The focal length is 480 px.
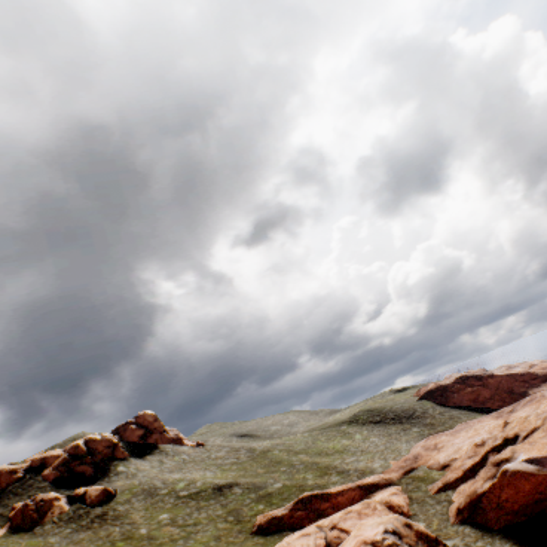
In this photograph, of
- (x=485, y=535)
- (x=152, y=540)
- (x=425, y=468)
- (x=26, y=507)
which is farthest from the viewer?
(x=26, y=507)

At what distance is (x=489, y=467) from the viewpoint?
44.5 metres

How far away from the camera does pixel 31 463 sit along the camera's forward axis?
2956 inches

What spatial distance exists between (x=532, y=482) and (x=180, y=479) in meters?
48.5

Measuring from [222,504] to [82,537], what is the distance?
15959mm

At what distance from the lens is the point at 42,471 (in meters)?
73.3

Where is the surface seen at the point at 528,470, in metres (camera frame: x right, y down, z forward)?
(24.19, 18.90, 40.15)

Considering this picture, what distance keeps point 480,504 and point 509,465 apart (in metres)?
5.24

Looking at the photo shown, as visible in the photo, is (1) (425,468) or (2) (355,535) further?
(1) (425,468)

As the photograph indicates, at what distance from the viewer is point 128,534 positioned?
180 feet

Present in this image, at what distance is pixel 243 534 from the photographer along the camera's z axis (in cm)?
5086

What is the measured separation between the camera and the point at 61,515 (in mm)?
62082

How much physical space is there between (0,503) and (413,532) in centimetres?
6053

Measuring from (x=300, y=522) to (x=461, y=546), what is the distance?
1841cm

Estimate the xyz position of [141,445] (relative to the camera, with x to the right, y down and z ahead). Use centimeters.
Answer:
(-2149, 2968, 8109)

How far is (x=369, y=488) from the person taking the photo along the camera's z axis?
5354 centimetres

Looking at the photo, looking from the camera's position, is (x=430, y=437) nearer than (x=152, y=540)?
No

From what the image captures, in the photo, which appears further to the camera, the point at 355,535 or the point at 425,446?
the point at 425,446

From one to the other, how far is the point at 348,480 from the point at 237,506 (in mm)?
14632

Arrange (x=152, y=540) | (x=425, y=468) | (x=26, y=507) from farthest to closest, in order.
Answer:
(x=26, y=507), (x=425, y=468), (x=152, y=540)

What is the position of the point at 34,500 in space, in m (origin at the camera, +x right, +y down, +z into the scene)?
(-30.75, 30.50, 64.64)

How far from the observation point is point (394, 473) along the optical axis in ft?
189

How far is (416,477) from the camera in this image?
55.3 meters
